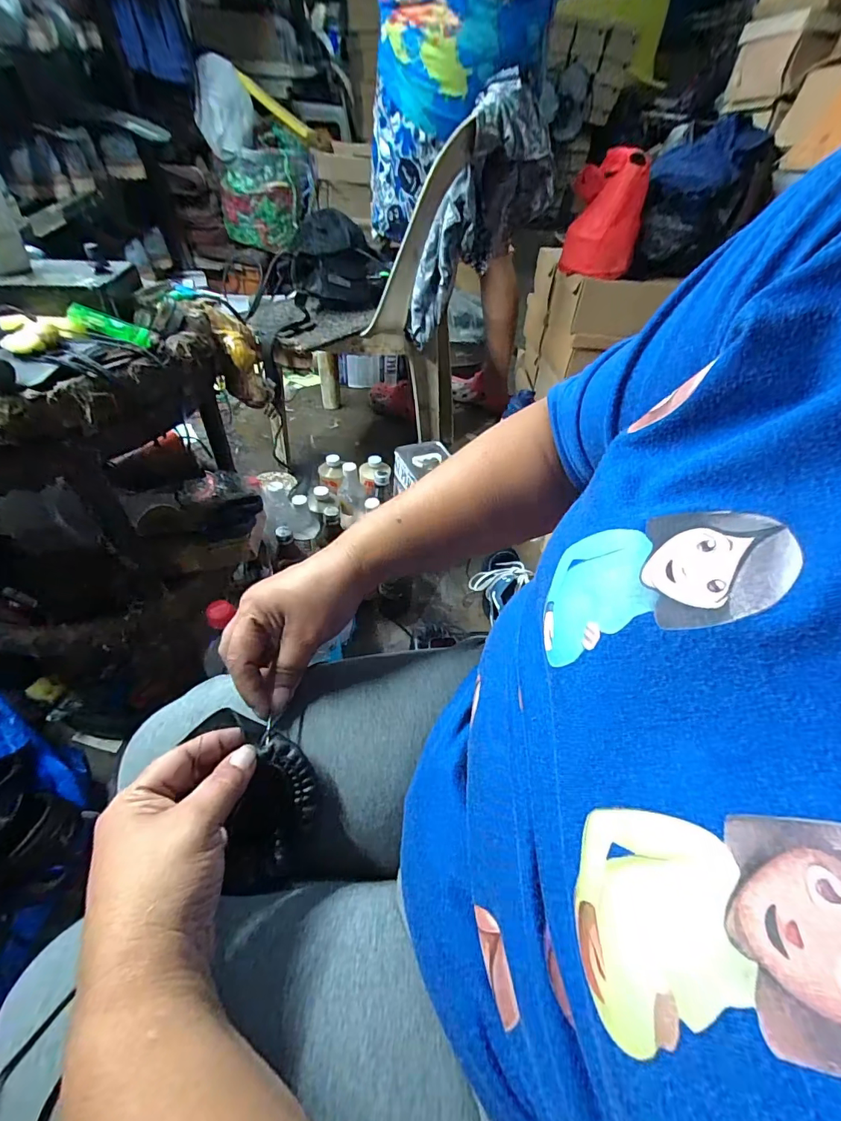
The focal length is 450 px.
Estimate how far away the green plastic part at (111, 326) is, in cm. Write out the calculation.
Edges: (66, 312), (156, 343)
Real size: about 9.6 cm
Size in pixels = sqrt((156 - 66)^2 + (343 - 312)^2) = 95 px
Distance from the camera = focal length * real size / size in pixels = 450 * 9.6 / 95 = 45.5 cm
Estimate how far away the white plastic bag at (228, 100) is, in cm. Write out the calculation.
Edges: (200, 55), (248, 149)
Real size: about 30.9 cm
Size in pixels = sqrt((248 - 200)^2 + (149 - 55)^2) = 106 px
Distance from the camera = focal length * real size / size in pixels = 450 * 30.9 / 106 = 131.2 cm
